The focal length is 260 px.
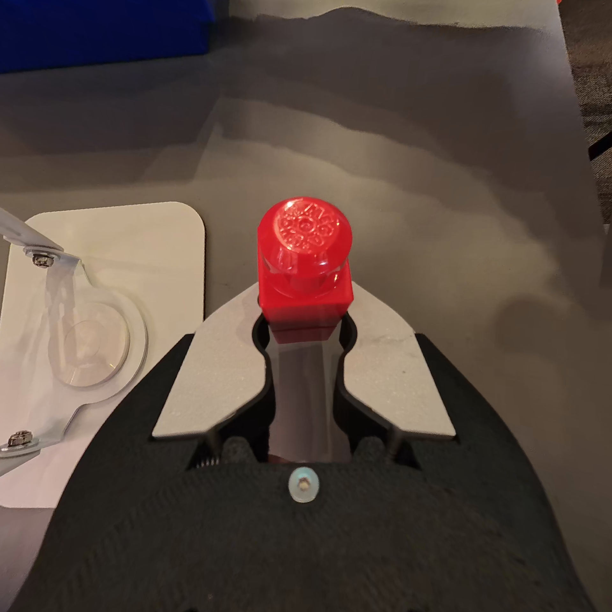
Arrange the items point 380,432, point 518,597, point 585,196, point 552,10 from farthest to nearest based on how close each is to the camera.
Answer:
point 552,10 → point 585,196 → point 380,432 → point 518,597

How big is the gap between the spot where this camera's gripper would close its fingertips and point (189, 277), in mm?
108

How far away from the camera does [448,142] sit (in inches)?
8.02

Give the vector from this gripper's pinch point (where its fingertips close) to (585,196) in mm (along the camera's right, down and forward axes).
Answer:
(206, -70, 46)

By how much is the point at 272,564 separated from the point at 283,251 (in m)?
0.062

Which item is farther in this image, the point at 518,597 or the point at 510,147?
the point at 510,147

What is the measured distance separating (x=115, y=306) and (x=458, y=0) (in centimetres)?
38.4

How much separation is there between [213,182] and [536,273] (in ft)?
0.845

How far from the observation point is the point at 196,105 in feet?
0.746

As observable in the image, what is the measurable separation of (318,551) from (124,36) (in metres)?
0.354

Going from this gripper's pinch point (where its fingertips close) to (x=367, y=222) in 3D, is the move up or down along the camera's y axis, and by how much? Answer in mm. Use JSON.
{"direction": "up", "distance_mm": 55}

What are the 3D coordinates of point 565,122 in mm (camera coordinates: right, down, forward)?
(201, -142, 198)

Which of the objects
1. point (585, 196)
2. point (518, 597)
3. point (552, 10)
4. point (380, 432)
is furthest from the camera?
point (552, 10)

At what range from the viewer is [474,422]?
0.209ft

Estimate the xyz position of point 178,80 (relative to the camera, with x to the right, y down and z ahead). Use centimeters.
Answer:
(-11.6, -20.5, 23.3)

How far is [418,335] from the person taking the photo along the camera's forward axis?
0.299ft

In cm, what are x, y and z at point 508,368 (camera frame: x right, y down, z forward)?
(13.8, 4.3, 17.6)

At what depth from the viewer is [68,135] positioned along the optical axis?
23.3 centimetres

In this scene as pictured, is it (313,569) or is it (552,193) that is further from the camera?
(552,193)

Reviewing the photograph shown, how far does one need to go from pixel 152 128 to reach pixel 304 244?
253mm

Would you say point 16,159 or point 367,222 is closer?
point 367,222

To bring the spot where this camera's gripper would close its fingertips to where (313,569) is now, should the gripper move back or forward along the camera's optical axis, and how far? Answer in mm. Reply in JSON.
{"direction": "back", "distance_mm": 103}

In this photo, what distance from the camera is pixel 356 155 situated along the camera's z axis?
0.684 feet

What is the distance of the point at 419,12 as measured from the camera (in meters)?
0.223

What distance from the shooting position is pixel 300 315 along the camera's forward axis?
9.5 cm

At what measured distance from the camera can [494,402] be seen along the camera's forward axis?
17.3cm

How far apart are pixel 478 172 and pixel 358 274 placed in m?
0.122
